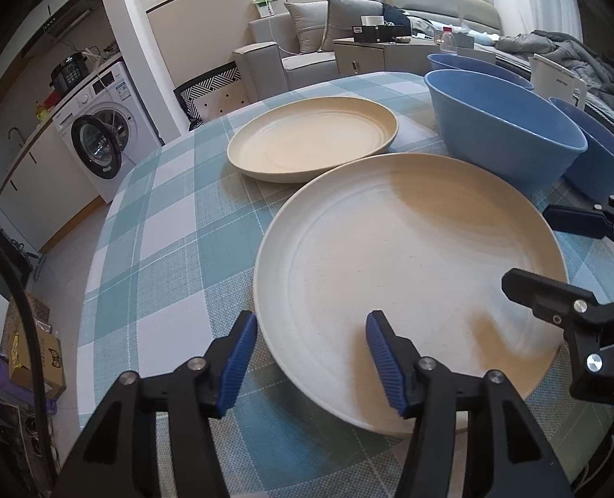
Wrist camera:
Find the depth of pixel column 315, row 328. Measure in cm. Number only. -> 14
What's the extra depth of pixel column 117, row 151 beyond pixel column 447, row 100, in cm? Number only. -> 84
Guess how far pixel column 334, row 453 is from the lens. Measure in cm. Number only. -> 10
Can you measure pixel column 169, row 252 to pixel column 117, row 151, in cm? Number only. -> 129
